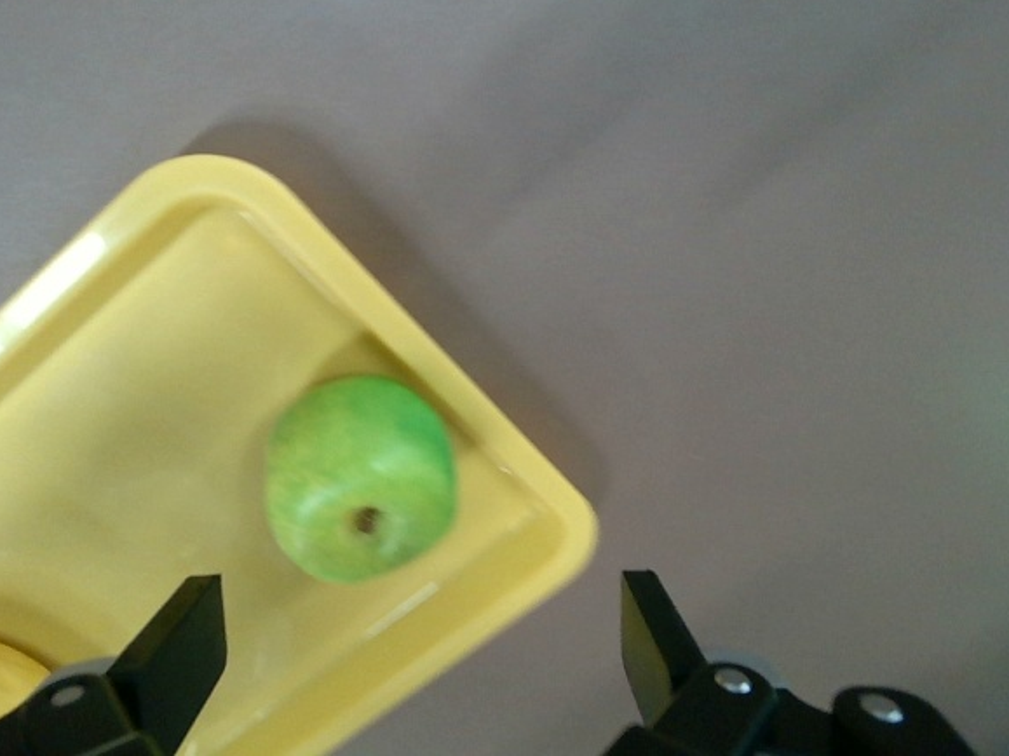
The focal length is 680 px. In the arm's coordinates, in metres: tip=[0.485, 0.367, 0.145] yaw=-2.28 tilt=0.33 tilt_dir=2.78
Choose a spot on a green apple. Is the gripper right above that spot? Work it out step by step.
Green apple: at (361, 469)
Where the gripper would land: (402, 368)
Gap right in the image ≈ -0.018 m
Gap up in the image ≈ -0.018 m
Image right, in the arm's axes = (cos(yaw), sin(yaw)) = (cos(-2.28), sin(-2.28)) = (-0.651, -0.759)
Image up, in the arm's axes = (-sin(yaw), cos(yaw)) = (0.759, -0.651)
Move = gap right · image right + gap up · image up = -0.018 · (-0.651, -0.759) + (-0.018) · (0.759, -0.651) = (-0.002, 0.025) m
Target = tip + move = (0.485, 0.367) + (-0.002, 0.025) = (0.483, 0.392) m
Distance to move = √((-0.002)² + 0.025²) = 0.025 m
Lined up (within 0.02 m)? 0.025 ≥ 0.02, so no
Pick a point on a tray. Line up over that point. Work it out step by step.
Tray: at (86, 443)
Where the gripper would land: (402, 368)
Gap right in the image ≈ -0.139 m
Gap up in the image ≈ -0.039 m
Image right, in the arm's axes = (cos(yaw), sin(yaw)) = (cos(-2.28), sin(-2.28)) = (-0.651, -0.759)
Image up, in the arm's axes = (-sin(yaw), cos(yaw)) = (0.759, -0.651)
Move = gap right · image right + gap up · image up = -0.139 · (-0.651, -0.759) + (-0.039) · (0.759, -0.651) = (0.061, 0.131) m
Target = tip + move = (0.485, 0.367) + (0.061, 0.131) = (0.546, 0.498) m
Distance to move = √(0.061² + 0.131²) = 0.145 m
Lined up before moving (within 0.02 m)? 0.145 ≥ 0.02, so no
